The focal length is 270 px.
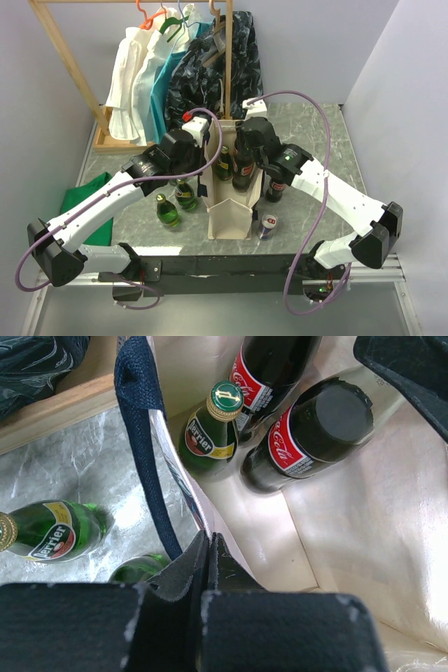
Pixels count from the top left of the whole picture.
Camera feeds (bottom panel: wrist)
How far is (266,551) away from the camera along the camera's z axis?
0.393m

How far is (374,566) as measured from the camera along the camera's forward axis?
0.269m

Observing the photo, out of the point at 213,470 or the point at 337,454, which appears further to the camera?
the point at 213,470

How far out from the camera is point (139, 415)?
0.136 metres

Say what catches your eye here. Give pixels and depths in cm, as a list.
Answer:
- navy handle [144,441]: 14.8 cm

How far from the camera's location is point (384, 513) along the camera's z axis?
240 millimetres

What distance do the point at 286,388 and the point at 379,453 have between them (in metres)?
0.097

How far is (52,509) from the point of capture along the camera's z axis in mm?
240

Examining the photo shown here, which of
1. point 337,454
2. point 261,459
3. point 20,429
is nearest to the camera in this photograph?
point 337,454

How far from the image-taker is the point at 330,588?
365 millimetres

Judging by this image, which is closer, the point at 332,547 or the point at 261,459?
the point at 261,459

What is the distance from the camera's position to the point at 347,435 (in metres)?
0.189

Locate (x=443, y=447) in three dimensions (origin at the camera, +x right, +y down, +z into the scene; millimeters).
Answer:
(146, -39, 180)

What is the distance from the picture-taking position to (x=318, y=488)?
0.330 m

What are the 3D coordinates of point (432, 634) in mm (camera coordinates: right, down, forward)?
(168, 103, 217)

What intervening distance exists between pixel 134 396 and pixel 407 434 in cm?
19.1

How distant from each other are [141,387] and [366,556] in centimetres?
26.1

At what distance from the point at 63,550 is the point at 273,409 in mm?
243
